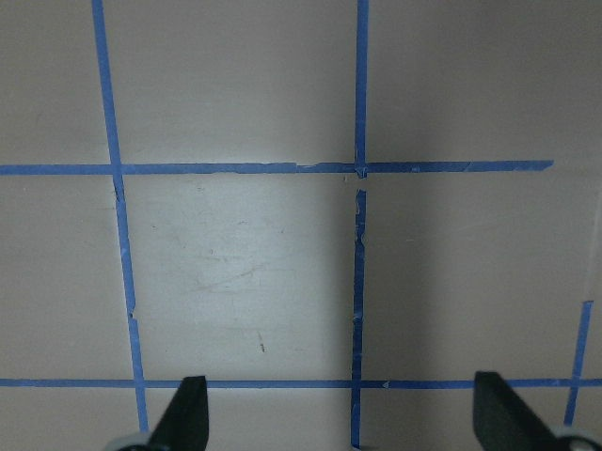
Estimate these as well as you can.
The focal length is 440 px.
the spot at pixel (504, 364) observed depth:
47.6 cm
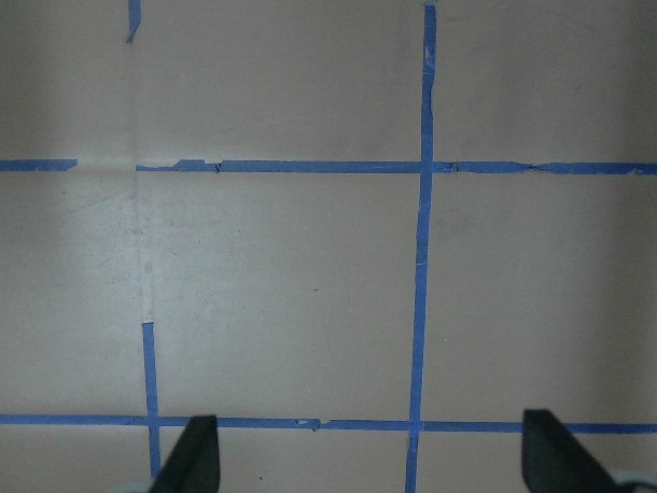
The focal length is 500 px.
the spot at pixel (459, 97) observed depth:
41.9 cm
